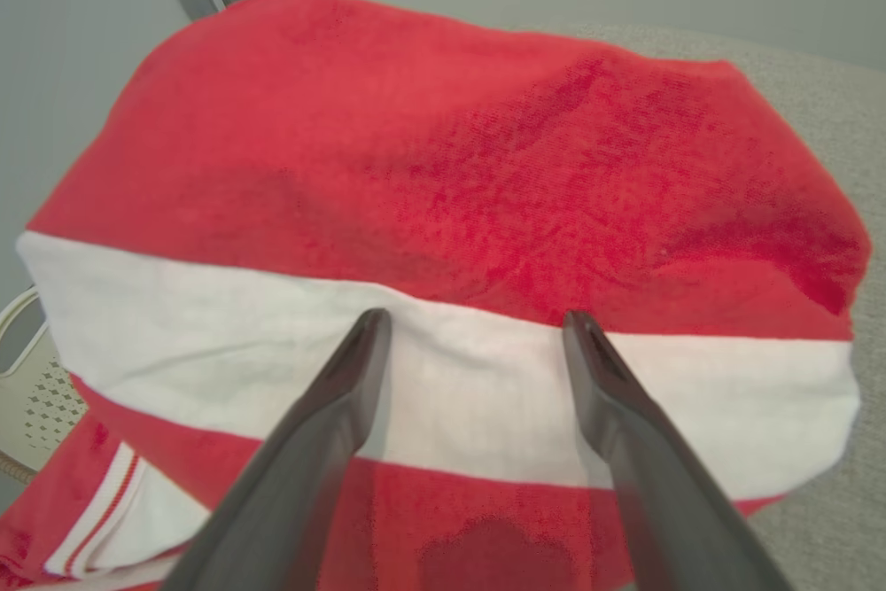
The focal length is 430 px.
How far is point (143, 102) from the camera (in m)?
0.11
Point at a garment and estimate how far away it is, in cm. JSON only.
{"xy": [288, 218], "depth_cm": 10.1}
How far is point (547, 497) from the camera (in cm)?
9.7
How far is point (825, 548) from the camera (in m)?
0.11
